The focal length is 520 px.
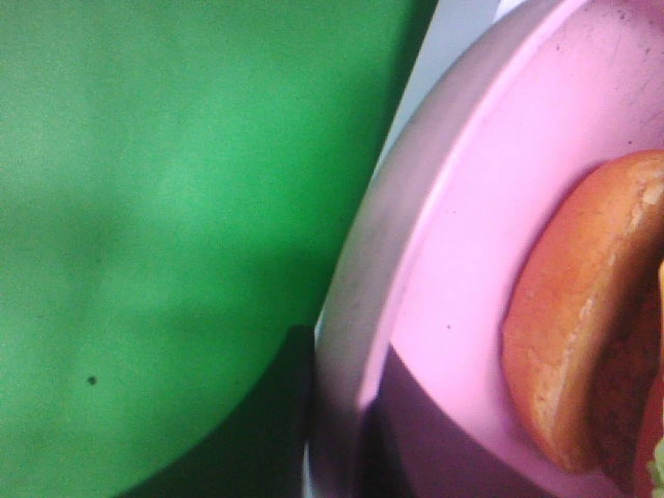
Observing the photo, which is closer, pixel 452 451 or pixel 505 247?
pixel 452 451

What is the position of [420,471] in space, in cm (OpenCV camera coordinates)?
(1.1, 3.1, 6.7)

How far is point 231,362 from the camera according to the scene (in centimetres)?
17.8

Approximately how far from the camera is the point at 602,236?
147 mm

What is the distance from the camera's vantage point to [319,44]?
16.7cm

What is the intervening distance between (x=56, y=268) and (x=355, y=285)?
3.60 inches

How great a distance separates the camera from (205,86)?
150 millimetres

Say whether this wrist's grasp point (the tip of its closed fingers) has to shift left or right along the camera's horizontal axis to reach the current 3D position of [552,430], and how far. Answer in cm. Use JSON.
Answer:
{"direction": "right", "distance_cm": 6.3}

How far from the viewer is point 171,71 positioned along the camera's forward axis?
0.471ft

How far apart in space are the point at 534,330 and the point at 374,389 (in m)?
0.085

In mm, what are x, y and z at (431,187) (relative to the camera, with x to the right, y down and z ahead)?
(16, -7, 82)

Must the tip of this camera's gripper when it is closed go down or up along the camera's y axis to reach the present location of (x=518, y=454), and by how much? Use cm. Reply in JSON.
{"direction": "down", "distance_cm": 4.1}

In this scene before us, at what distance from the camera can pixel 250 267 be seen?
17.3cm

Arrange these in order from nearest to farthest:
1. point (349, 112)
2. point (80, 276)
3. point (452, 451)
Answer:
point (452, 451) → point (80, 276) → point (349, 112)

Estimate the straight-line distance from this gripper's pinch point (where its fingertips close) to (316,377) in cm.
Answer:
2.7

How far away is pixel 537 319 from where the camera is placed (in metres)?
0.154

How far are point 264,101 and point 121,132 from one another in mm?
43

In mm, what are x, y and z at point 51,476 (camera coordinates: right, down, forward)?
(-82, 72, 152)

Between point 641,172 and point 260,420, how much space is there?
0.417 feet

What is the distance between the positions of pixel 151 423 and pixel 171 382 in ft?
0.047

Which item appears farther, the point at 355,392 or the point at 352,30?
the point at 352,30

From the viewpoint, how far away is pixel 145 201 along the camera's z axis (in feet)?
0.486

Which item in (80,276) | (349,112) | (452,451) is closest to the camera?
(452,451)

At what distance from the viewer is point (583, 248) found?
14.9 cm

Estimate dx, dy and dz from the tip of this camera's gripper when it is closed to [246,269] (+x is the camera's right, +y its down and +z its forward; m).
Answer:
(-0.029, -0.018, 0.052)
